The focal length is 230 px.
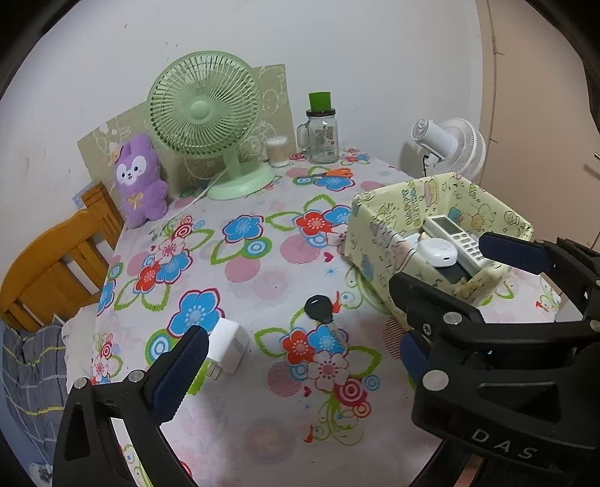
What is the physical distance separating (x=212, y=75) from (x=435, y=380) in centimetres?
43.9

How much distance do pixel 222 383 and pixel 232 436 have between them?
5.9 centimetres

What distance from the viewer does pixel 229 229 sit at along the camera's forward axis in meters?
0.393

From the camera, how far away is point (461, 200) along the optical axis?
0.896ft

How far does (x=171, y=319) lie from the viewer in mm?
267

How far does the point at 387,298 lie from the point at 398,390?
0.097 meters

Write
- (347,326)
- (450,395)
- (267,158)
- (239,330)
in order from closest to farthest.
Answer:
1. (450,395)
2. (239,330)
3. (347,326)
4. (267,158)

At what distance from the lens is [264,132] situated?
0.563m

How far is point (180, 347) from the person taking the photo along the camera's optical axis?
0.086 meters

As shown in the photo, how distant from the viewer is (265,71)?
0.444 m

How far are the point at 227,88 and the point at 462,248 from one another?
0.422m

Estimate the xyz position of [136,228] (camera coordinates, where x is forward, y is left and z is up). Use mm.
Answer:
(464, 415, 84)

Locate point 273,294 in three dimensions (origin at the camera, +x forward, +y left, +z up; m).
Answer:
(0.281, 0.036, -0.040)

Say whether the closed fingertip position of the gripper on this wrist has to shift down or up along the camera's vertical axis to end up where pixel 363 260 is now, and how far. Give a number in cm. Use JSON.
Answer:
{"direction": "up", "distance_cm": 3.6}

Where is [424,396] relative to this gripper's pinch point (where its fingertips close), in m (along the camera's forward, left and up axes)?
(-0.085, -0.031, 0.001)

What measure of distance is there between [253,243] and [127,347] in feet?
0.832

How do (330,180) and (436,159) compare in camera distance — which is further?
(436,159)

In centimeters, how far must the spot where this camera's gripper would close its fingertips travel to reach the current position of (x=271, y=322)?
13.2

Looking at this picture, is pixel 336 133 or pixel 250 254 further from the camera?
pixel 336 133

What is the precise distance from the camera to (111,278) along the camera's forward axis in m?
0.342

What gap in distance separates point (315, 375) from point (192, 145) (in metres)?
0.411

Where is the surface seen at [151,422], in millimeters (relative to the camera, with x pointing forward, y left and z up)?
(47, 47, -50)

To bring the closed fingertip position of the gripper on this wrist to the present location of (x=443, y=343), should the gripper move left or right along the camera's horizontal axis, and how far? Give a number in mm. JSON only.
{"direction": "right", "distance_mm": 46}

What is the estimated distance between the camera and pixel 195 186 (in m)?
0.563

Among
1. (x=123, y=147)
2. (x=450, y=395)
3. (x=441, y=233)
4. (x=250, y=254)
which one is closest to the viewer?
(x=450, y=395)

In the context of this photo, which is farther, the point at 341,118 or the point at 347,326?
the point at 341,118

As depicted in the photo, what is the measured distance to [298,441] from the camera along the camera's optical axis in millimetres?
159
